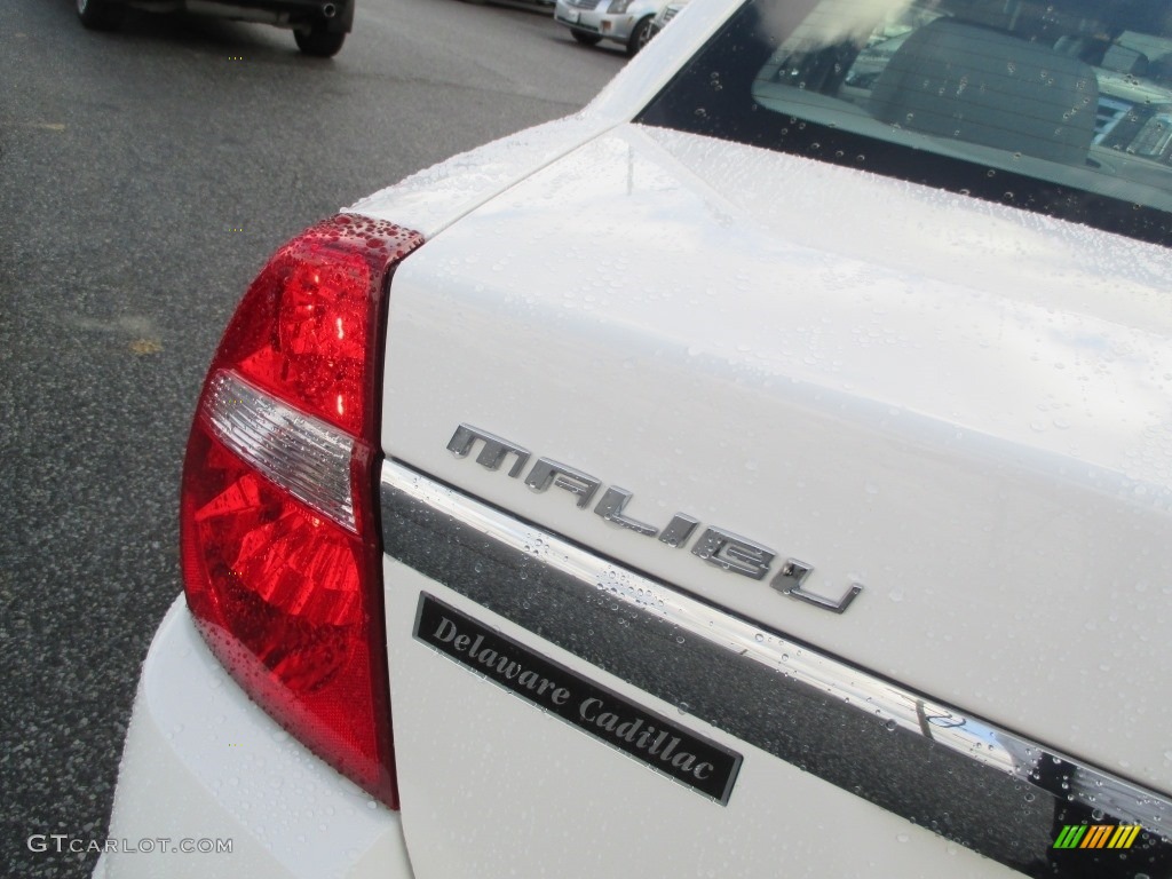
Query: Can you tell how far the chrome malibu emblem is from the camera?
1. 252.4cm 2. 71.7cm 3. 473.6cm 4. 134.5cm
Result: 2
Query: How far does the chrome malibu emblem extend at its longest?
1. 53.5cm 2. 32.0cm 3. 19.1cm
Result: 3
